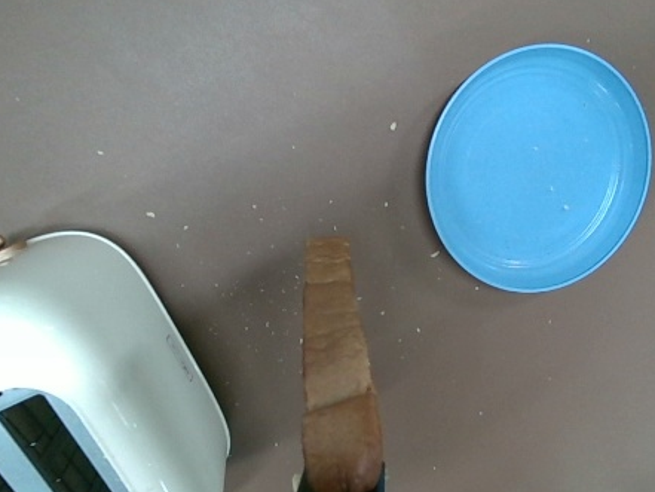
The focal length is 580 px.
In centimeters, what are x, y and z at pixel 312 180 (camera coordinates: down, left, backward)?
(-5.1, 1.1, -45.5)

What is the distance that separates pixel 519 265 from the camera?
1.585ft

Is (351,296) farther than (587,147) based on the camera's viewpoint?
No

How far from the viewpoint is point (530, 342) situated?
0.511m

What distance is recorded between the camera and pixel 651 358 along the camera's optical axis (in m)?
0.533

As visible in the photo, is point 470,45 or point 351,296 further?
point 470,45

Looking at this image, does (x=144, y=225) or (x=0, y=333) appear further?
(x=144, y=225)

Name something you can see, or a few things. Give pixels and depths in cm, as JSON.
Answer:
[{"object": "toaster", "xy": [40, 410], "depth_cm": 33.1}]

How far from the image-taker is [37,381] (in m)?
0.295

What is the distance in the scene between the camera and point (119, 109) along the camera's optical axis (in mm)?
427

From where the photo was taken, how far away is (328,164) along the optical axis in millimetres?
454

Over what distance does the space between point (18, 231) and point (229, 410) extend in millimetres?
211

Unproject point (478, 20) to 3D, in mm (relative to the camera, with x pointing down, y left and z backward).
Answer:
(-175, -118, -445)

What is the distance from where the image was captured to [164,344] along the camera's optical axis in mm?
411

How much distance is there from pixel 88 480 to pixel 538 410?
1.273 feet

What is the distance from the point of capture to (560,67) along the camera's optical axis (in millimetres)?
449

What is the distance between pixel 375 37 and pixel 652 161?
0.270 m

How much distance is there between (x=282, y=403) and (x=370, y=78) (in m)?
0.276
